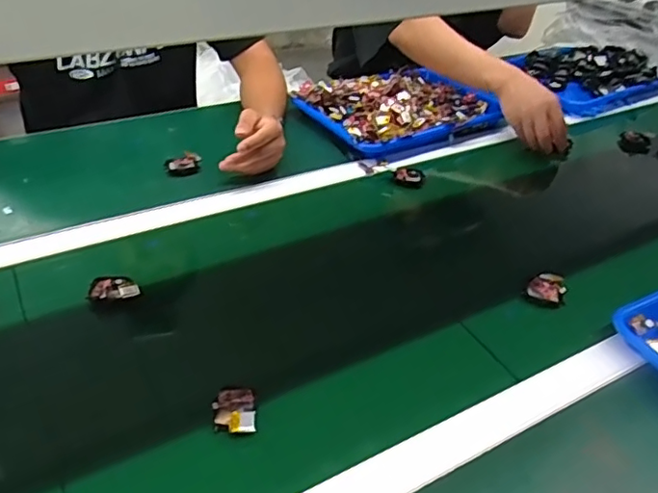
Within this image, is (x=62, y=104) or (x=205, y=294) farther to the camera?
(x=205, y=294)

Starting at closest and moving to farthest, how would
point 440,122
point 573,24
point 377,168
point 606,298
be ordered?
point 606,298 < point 377,168 < point 440,122 < point 573,24

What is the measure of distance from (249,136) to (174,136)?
22.9 centimetres

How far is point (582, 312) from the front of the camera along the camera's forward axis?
65.3 centimetres

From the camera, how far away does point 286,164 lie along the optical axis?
962mm

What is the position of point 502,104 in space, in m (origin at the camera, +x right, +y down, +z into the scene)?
(0.287, -0.235, 0.947)

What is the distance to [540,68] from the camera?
1189 millimetres

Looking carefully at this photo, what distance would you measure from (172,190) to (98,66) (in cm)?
35.2

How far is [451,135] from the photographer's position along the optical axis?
3.080ft

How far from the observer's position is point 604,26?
50.57 inches

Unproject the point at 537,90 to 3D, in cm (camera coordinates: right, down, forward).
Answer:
(32.9, -24.6, 90.6)

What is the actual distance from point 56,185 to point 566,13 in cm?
116.9

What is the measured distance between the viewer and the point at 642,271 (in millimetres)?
754

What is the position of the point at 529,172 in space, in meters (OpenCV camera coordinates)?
(0.345, -0.127, 0.985)

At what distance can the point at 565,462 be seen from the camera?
1.595 ft

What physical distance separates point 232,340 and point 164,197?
0.731 meters

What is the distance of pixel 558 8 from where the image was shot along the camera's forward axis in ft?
4.348

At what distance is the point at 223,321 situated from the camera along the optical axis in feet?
4.796

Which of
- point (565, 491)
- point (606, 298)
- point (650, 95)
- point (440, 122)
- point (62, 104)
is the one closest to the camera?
point (565, 491)

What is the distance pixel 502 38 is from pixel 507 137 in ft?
1.749

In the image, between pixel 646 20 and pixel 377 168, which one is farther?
pixel 646 20

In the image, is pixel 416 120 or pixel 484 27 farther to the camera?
pixel 484 27

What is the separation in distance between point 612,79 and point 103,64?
3.199 feet
